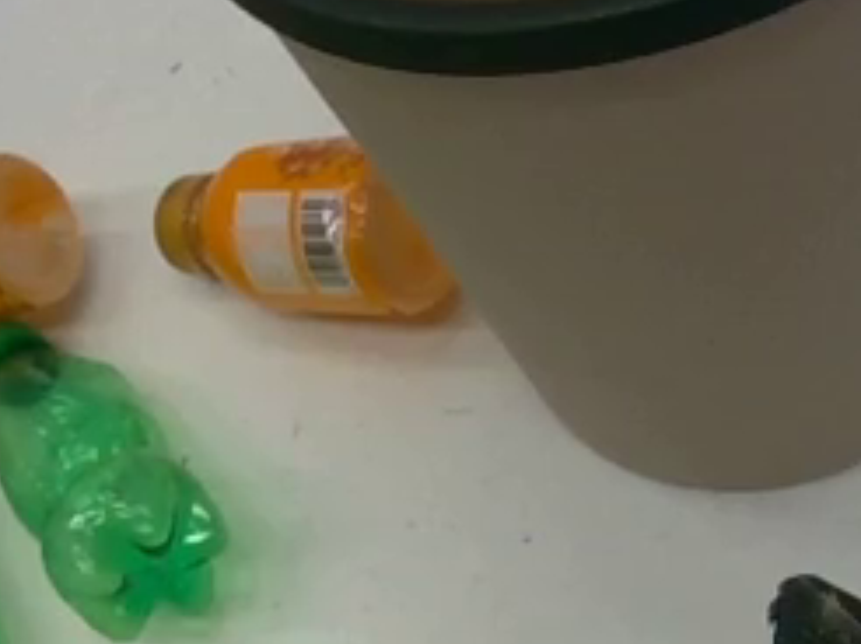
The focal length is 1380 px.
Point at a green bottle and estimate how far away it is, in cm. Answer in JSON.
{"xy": [127, 523], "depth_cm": 45.1}
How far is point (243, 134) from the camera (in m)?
0.589
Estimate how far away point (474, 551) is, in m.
0.466
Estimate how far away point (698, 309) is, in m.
0.324
